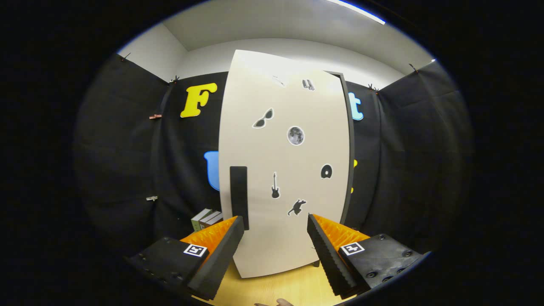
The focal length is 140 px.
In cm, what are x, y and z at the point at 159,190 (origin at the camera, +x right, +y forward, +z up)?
(-85.3, 72.8, -26.5)

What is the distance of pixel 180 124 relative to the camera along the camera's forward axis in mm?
779

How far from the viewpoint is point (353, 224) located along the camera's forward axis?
0.901m

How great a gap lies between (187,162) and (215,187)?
27.1 centimetres

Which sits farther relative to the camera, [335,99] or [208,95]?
[208,95]

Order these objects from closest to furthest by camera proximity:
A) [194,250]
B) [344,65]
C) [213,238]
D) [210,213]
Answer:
[194,250] < [213,238] < [210,213] < [344,65]

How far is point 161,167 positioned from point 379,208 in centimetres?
168.5

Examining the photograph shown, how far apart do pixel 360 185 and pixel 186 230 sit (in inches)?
55.38

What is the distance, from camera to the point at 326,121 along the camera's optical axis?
1.112 ft

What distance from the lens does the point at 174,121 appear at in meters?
0.772

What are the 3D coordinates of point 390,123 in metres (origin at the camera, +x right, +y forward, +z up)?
(0.892, 0.769, 0.316)

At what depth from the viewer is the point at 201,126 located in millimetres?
792

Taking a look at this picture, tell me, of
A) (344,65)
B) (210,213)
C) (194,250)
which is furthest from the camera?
(344,65)

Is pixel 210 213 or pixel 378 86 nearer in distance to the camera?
pixel 210 213

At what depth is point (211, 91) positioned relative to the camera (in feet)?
2.559

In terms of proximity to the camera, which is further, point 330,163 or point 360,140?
point 360,140

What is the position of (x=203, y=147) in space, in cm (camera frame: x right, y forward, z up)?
(-45.6, 80.1, 8.3)

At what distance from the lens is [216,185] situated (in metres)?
0.814

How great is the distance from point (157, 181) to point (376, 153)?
1.650m

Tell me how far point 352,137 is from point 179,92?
1.173 metres

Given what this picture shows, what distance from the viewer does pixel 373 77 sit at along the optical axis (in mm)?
851

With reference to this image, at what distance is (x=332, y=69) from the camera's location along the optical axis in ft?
2.787

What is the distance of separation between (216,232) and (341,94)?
471 millimetres
